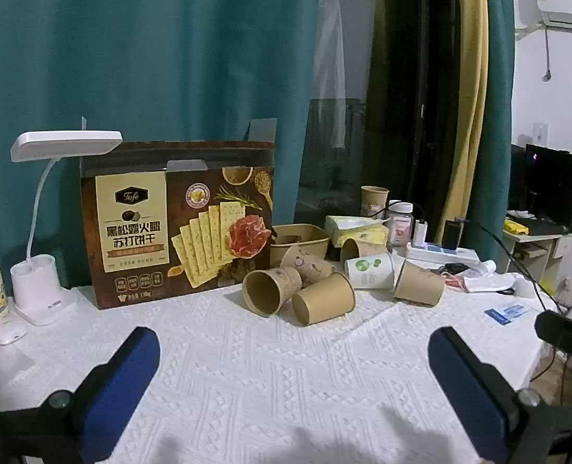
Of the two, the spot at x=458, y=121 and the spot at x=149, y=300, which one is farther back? spot at x=458, y=121
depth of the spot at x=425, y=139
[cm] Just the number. 119.0
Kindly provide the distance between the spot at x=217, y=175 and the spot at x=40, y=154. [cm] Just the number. 28.1
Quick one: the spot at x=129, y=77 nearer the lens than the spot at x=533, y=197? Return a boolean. True
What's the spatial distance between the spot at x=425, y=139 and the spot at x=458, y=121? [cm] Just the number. 19.0
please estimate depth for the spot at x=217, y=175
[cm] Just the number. 49.9
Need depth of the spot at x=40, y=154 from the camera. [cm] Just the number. 26.7
